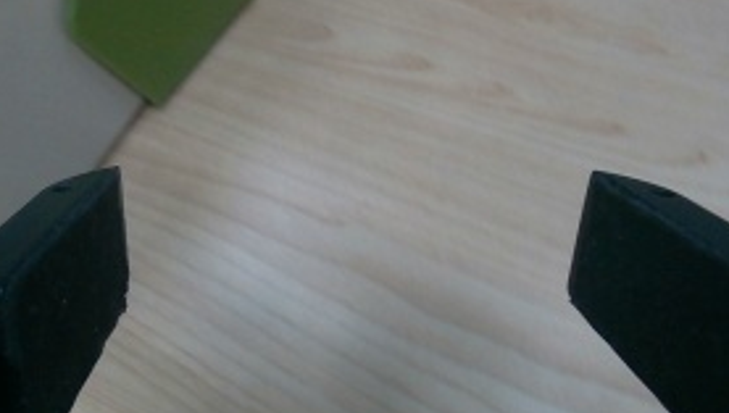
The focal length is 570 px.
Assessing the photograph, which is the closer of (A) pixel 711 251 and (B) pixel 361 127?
(A) pixel 711 251

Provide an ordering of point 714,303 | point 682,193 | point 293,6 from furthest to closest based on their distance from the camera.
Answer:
point 293,6 > point 682,193 > point 714,303

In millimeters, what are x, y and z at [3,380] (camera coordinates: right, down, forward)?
(-41, 20, 61)

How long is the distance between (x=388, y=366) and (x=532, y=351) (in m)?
0.048

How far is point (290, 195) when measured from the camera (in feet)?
0.717

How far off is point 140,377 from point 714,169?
0.232 metres

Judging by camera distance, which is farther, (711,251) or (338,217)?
(338,217)

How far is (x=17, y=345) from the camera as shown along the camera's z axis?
0.060 meters

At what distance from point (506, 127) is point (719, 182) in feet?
0.273

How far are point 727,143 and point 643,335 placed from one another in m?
0.205

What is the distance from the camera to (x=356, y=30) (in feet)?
0.895

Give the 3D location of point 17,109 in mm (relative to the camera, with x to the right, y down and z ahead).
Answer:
(-105, -29, 160)

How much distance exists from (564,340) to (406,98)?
0.115 meters

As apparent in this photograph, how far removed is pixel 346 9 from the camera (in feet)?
0.922

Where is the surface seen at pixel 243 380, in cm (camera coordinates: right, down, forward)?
(-3.9, 5.5, 18.1)

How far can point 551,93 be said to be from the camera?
0.858 ft

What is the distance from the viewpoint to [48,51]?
0.535ft

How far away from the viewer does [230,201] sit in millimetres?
215

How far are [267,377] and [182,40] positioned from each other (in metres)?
0.140

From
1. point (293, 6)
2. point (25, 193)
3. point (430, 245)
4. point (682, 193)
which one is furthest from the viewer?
point (293, 6)

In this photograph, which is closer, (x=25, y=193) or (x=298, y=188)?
(x=25, y=193)

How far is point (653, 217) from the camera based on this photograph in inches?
3.31

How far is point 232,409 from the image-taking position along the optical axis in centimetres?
17.6
